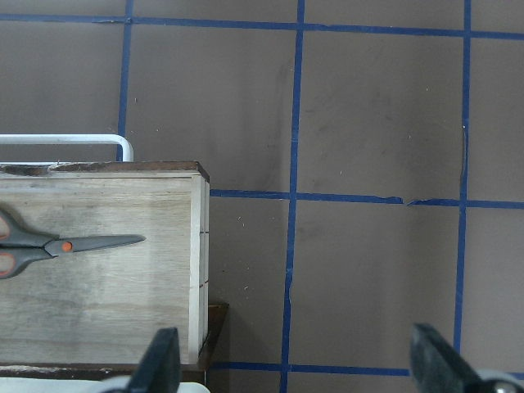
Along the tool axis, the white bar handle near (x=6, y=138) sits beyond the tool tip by 25 cm.
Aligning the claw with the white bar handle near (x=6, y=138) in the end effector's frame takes 28 cm left and 9 cm up.
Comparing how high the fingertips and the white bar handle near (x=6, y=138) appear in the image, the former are lower.
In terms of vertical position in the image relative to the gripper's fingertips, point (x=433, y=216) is further up.
